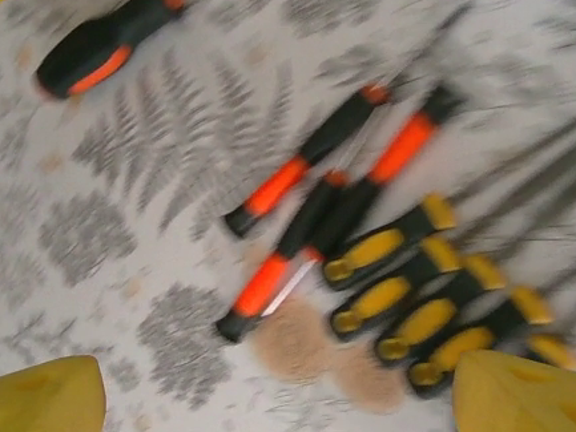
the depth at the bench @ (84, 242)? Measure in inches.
I'd say 11.9 inches.

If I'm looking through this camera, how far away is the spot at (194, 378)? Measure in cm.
The depth is 26.8 centimetres.

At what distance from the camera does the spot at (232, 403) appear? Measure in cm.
Maybe 25.9 centimetres.

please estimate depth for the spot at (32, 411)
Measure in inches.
I'd say 2.8 inches.

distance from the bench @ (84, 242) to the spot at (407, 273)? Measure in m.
Roughly 0.190 metres in a straight line.

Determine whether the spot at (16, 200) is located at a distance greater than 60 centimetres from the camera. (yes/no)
no

